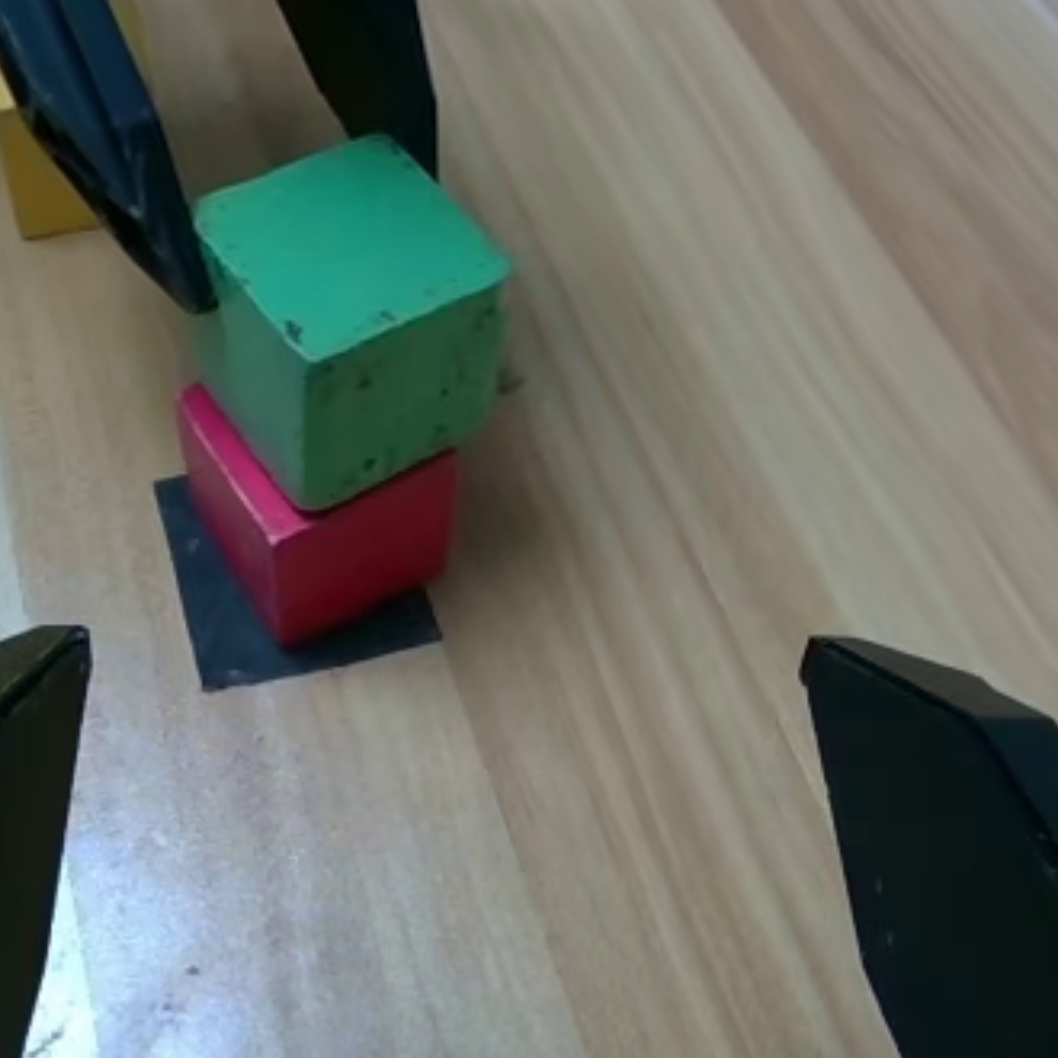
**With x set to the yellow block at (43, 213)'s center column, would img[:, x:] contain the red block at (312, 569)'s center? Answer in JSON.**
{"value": "yes"}

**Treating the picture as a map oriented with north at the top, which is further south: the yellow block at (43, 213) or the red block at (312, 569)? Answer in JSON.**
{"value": "the red block"}

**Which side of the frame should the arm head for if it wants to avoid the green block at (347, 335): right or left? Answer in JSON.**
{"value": "right"}

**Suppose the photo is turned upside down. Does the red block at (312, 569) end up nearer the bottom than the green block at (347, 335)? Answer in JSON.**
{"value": "no"}

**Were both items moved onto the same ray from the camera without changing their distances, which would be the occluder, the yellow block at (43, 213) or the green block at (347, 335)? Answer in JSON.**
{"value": "the green block"}

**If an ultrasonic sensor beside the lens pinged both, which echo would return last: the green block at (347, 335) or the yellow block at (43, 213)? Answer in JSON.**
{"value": "the yellow block"}

